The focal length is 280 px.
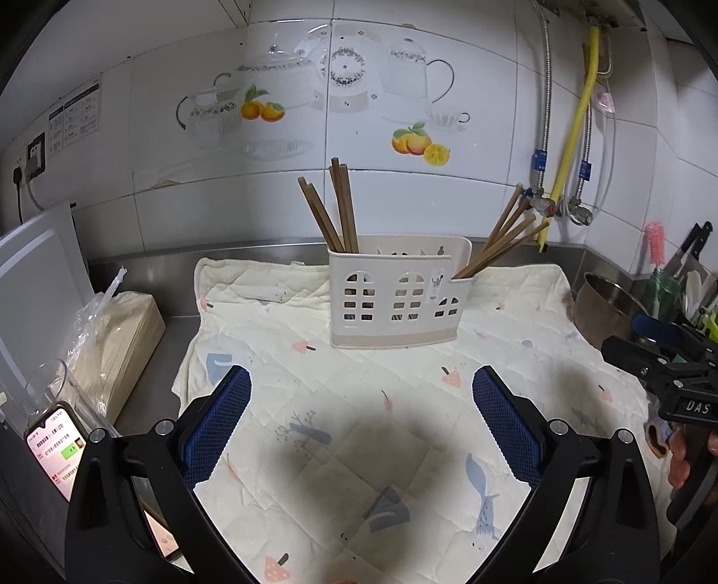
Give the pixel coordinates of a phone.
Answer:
(56, 454)

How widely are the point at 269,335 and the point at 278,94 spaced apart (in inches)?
13.76

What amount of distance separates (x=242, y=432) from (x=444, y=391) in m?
0.240

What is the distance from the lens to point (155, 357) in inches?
12.98

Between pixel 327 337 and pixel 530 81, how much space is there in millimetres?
588

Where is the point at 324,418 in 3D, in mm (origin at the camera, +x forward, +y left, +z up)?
(277, 41, -140)

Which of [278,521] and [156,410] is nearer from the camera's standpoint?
[278,521]

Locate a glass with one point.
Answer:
[45, 391]

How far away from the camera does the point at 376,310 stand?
349mm

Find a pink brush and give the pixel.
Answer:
(655, 242)

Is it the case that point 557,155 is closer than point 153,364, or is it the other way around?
point 153,364

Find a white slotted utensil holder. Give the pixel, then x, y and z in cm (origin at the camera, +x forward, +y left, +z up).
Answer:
(395, 296), at (34.0, -4.2, -0.7)

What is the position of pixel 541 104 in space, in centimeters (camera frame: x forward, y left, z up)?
(35.6, -34.7, 35.8)

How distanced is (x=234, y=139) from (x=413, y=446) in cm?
45.6

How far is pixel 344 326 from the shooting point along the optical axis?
0.362 metres

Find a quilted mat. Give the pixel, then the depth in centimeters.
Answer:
(359, 426), 27.1 centimeters

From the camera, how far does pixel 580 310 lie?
413 millimetres

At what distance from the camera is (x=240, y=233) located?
403 millimetres

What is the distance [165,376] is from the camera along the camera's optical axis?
0.305 m

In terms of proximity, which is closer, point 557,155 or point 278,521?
point 278,521

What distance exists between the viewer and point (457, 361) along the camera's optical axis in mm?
360

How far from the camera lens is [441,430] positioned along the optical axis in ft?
0.873
